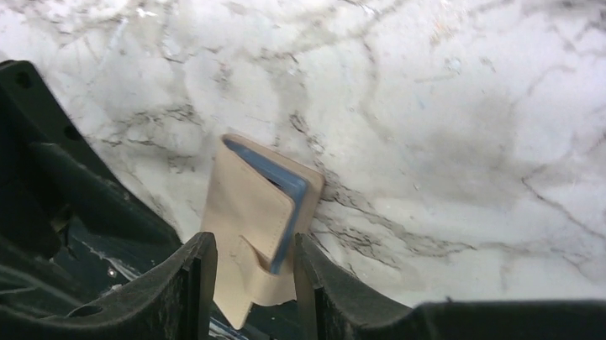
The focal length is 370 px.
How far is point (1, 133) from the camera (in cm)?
18.2
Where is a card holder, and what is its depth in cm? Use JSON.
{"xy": [250, 209], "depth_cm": 21.6}
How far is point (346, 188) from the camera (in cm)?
21.0
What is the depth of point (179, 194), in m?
0.295
